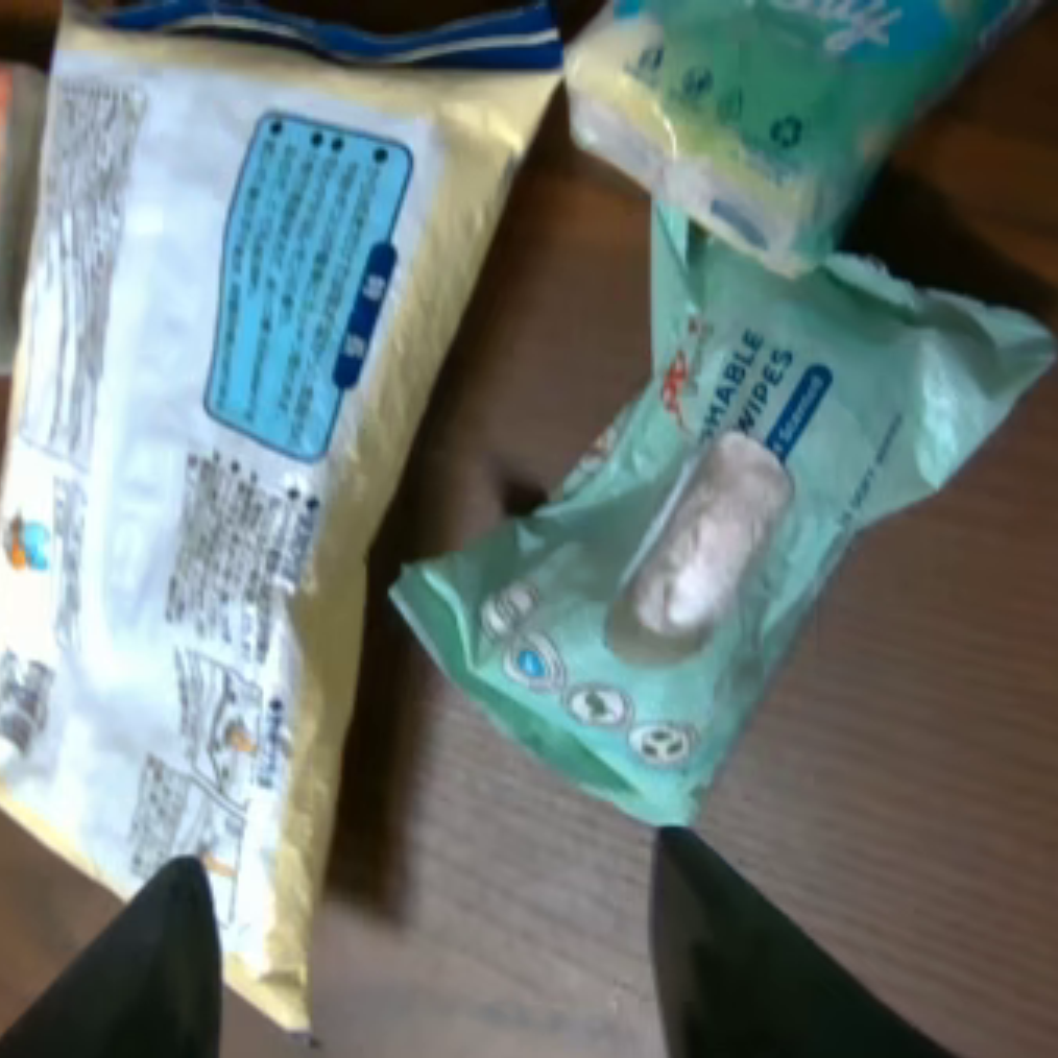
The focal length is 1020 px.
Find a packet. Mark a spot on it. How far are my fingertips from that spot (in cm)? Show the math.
Where the fingertips would meet: at (402, 932), depth ≈ 9.5 cm
Packet: at (611, 615), depth ≈ 18.8 cm
Forward = object depth - fingertip depth = 18.8 - 9.5 = 9.3 cm
Right of the fingertips ≈ 3.9 cm
Down from the fingertips ≈ -2.4 cm
Distance = √(forward² + right² + down²) = √(9.3² + 3.9² + (-2.4)²) = 10.4 cm
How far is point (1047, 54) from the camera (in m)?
0.178
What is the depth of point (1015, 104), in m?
0.181
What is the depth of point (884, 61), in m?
0.151
